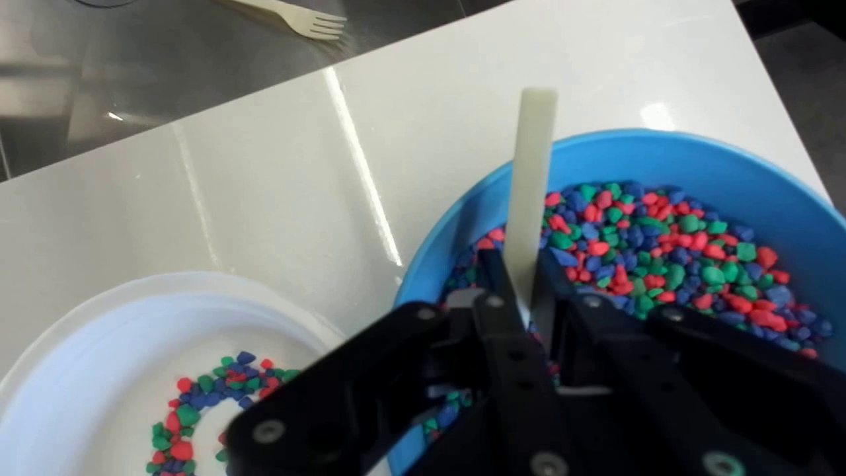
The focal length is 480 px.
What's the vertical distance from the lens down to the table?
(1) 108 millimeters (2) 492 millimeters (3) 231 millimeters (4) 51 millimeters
3
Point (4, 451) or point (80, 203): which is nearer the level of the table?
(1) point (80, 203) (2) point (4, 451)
1
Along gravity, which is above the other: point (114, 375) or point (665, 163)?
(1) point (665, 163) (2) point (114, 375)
1
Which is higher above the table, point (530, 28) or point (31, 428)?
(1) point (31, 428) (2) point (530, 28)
1
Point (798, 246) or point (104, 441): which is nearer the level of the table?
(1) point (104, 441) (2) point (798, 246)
1
